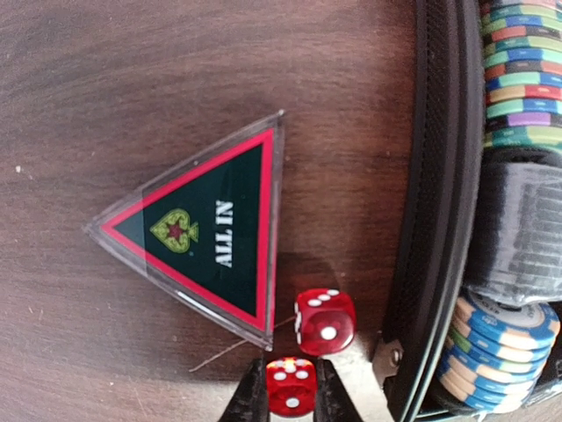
Input: How far off is the red die at (290, 385) from whoever took this picture?
Output: The red die at (290, 385) appears at a camera distance of 0.083 meters.
Input: What is the distance between the camera and the spot at (497, 207)?
Output: From the lens, the spot at (497, 207) is about 0.061 meters away.
Input: What is the direct line distance between the spot at (306, 383) and the red die at (290, 385)?
Output: distance from the spot at (306, 383) to the red die at (290, 385) is roughly 0.005 meters
Input: What distance separates the spot at (63, 322) from the camera?
Output: The distance between the camera and the spot at (63, 322) comes out to 0.087 meters.
Input: i need the depth for the spot at (54, 55)
Output: The picture puts the spot at (54, 55) at a depth of 0.073 meters.
